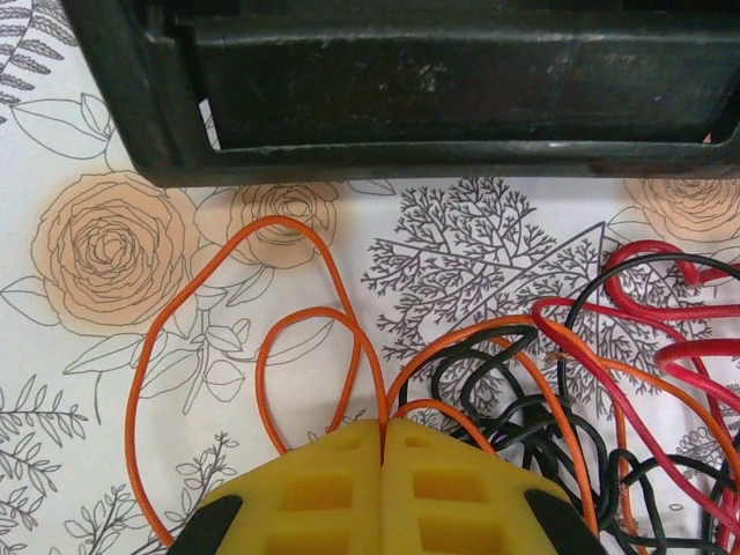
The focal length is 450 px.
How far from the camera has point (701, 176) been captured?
0.086m

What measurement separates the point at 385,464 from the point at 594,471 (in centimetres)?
6.3

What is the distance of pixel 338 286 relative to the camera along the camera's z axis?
0.353ft

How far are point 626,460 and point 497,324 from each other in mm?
44

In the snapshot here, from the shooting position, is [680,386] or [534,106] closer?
[534,106]

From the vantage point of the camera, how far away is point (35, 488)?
10.3cm

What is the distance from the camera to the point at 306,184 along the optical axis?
11.1 centimetres

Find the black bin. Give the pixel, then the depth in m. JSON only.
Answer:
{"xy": [439, 94], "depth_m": 0.076}

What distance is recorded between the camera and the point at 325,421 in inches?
4.17

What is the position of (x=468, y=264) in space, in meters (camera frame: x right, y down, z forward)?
(0.023, -0.003, 0.111)

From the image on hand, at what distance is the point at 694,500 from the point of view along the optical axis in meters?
0.103

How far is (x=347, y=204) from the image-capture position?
0.111 m

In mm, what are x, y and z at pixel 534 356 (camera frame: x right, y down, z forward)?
(39, 19, 109)

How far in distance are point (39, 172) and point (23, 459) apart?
68 mm

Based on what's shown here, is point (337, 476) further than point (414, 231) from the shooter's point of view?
No

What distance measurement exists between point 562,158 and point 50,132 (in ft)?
0.392

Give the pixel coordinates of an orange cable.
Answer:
(180,297)

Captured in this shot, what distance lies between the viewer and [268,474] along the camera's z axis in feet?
0.231
